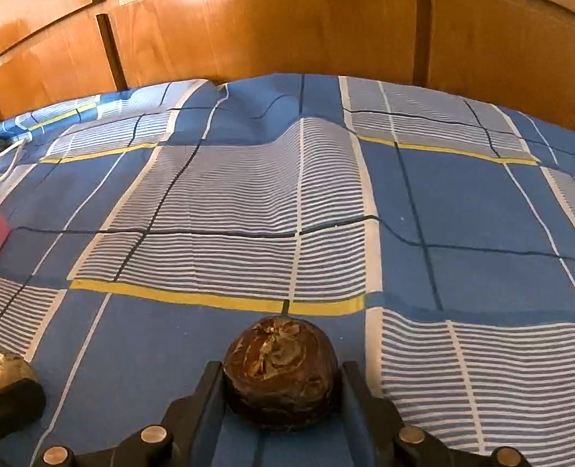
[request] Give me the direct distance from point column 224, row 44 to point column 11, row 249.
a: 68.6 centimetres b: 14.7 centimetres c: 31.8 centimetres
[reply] c
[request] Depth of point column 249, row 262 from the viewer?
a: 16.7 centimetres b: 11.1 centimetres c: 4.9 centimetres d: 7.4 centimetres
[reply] a
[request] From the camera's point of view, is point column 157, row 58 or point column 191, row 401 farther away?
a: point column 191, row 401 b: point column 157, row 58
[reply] b
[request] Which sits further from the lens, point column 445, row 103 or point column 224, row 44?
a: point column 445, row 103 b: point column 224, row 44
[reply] b
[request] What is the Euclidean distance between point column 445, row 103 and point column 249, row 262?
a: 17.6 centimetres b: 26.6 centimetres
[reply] b
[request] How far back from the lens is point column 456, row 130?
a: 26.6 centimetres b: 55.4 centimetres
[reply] a
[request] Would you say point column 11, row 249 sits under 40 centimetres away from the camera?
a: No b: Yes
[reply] b
